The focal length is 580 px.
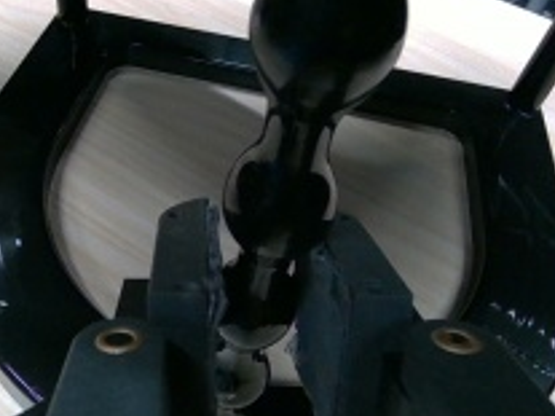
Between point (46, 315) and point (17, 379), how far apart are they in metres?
0.03

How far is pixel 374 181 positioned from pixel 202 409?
0.722 feet

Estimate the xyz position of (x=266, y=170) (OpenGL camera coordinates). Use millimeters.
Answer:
(-2, 6, -87)

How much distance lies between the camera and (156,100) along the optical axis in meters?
0.30

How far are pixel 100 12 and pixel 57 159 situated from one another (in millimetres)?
108

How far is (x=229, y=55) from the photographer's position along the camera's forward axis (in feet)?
1.03

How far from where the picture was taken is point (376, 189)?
285 mm

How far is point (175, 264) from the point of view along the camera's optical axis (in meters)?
0.09

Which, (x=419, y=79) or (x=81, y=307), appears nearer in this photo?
(x=81, y=307)

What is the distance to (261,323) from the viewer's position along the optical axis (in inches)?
4.07

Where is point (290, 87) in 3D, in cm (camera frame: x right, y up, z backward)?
(0.1, 1.5, -7.4)

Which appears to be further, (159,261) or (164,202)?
(164,202)

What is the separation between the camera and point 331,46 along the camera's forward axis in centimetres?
7.1

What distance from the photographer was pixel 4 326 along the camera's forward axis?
0.19 m

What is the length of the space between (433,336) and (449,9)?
0.38 metres

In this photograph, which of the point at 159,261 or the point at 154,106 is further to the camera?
the point at 154,106

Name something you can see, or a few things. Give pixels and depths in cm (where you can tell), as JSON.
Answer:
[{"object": "black turned post", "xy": [320, 14], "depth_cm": 6.9}, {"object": "base ring", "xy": [4, 226]}]

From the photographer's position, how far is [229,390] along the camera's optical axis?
4.45 inches
